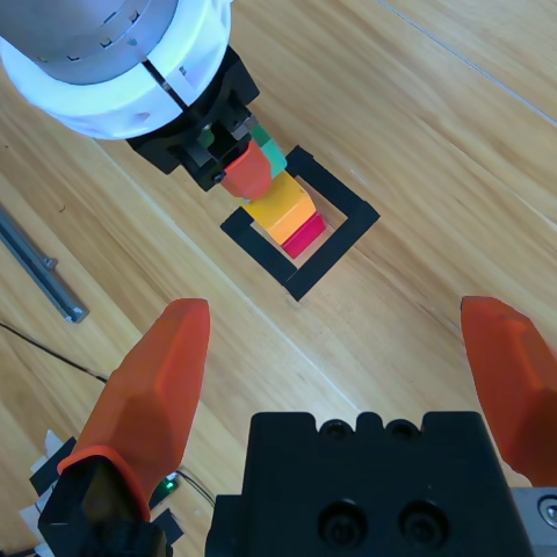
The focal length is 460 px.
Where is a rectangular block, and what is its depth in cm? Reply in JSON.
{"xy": [286, 208], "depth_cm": 32.0}
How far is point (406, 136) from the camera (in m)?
0.397
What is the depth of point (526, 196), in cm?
37.1
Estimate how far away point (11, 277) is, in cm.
44.2
